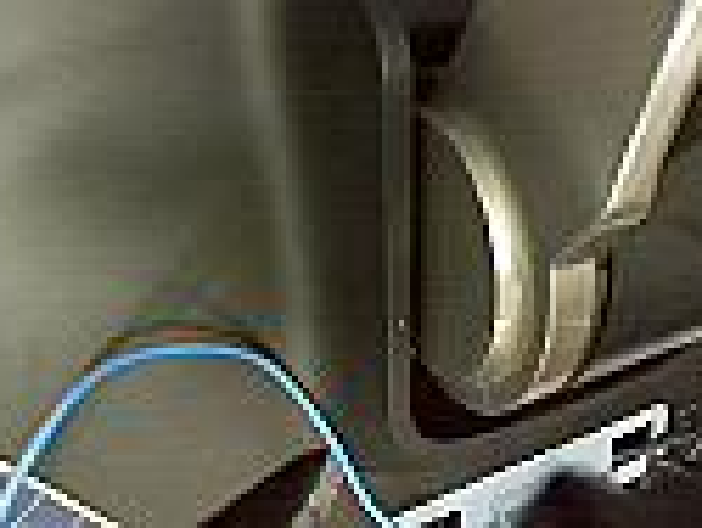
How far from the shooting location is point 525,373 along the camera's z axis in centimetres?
15.4

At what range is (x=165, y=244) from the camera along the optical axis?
18.4 centimetres

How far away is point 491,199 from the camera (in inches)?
5.63

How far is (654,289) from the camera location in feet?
0.483

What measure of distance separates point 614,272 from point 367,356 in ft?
0.332

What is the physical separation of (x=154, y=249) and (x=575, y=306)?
0.142m

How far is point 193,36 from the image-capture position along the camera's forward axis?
0.170 meters

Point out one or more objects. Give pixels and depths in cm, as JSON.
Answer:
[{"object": "dark grey plate", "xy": [165, 182], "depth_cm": 17.9}, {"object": "curved silvery bar", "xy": [575, 300], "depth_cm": 14.1}]

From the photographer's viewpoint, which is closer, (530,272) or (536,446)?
(530,272)

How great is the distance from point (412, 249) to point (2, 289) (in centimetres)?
13.6

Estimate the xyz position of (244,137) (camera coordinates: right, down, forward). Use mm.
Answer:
(-37, -45, 183)

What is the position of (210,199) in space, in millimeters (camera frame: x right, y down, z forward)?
(-50, -23, 185)

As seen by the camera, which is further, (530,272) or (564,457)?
(564,457)

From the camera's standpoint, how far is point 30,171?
0.165 meters

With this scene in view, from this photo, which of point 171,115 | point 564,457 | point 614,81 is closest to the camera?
point 614,81

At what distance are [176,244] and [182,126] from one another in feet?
0.134

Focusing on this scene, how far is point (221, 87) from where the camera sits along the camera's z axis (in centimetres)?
17.7

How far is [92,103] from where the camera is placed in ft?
0.544
